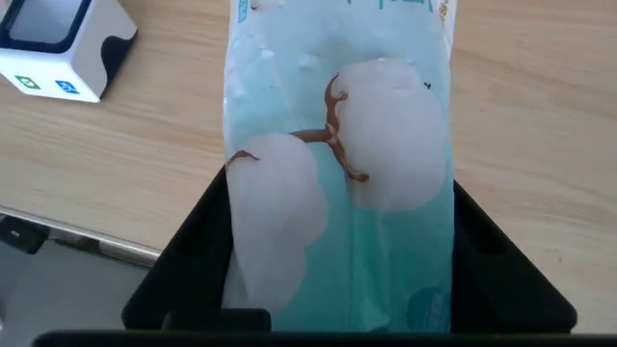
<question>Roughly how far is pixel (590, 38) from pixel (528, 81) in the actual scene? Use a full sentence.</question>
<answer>The distance separating pixel (590, 38) and pixel (528, 81) is roughly 8.8 cm.</answer>
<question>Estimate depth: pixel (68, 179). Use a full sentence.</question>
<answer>Looking through the camera, pixel (68, 179) is about 31.4 cm away.</answer>
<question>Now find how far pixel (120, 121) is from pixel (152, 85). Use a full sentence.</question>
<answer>The vector from pixel (152, 85) to pixel (120, 121) has a length of 5.3 cm.</answer>
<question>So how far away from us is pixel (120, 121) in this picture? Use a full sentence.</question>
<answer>Pixel (120, 121) appears at a camera distance of 33.5 cm.</answer>
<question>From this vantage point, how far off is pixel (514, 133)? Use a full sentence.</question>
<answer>The range from the camera to pixel (514, 133) is 29.5 cm.</answer>
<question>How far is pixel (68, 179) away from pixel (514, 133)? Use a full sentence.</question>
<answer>The 3D distance between pixel (68, 179) and pixel (514, 133) comes to 43.2 cm.</answer>
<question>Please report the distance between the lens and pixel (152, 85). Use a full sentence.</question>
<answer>Pixel (152, 85) has a depth from the camera of 35.0 cm.</answer>
